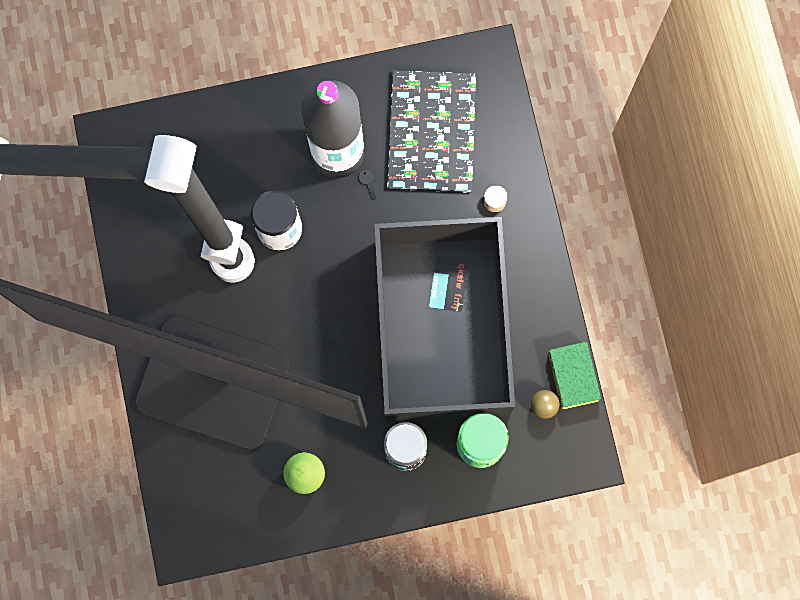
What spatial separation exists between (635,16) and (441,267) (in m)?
1.25

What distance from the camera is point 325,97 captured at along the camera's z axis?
210.9cm

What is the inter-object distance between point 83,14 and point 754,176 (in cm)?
176.0

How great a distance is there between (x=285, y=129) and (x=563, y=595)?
4.162 feet

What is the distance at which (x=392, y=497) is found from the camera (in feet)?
7.57

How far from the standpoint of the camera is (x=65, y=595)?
3.12 m

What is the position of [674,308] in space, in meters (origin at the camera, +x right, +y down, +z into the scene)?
(0.579, 0.018, 3.045)

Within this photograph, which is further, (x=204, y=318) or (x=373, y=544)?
(x=373, y=544)

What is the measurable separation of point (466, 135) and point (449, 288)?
0.854 feet

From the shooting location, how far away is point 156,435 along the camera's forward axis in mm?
2328

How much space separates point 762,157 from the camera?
7.262ft

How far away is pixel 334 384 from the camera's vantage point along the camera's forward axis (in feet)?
7.68

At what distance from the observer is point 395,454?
219.7 centimetres

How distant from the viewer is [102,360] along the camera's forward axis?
3212mm

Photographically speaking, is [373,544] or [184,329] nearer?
[184,329]

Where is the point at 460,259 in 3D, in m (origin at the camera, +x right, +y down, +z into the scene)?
(0.100, -0.067, 2.376)
